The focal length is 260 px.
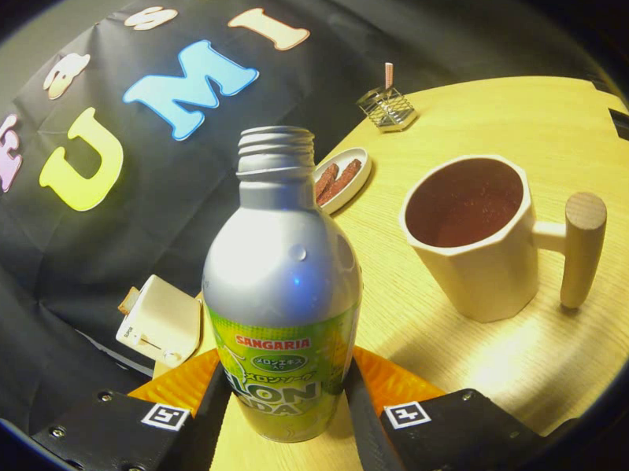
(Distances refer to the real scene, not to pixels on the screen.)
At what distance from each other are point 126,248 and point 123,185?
216mm

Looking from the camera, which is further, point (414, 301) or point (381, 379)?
point (414, 301)

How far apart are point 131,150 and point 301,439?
2.612 feet

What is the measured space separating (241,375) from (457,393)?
9.0cm

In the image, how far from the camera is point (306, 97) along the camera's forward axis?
68.9 centimetres

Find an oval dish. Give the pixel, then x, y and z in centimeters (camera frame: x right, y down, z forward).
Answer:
[339,180], at (5.3, -12.9, 51.7)

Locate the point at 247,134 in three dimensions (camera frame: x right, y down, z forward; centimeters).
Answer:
(-2.3, -4.2, 8.4)

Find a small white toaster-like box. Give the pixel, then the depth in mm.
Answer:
[161,321], 387 mm

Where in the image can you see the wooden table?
[564, 362]

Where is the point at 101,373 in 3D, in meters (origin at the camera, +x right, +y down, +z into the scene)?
(-0.729, 0.553, 0.532)

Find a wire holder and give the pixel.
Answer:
(387, 106)

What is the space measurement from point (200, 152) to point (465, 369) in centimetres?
75.0

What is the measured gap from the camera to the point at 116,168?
548 mm

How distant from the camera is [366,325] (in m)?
0.255

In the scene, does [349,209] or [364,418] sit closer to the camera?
[364,418]

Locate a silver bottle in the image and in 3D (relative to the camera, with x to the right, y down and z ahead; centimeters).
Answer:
(281, 283), at (-1.0, 1.7, 7.7)

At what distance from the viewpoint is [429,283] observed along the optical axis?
9.43 inches

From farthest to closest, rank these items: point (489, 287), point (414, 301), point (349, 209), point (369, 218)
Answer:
1. point (349, 209)
2. point (369, 218)
3. point (414, 301)
4. point (489, 287)

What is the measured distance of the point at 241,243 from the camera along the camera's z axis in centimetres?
8.2

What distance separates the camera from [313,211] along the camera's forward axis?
9.1cm

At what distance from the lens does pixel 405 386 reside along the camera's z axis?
9.0 cm

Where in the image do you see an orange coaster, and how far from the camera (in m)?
(179, 384), 0.083 m

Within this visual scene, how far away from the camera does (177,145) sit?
60.2cm
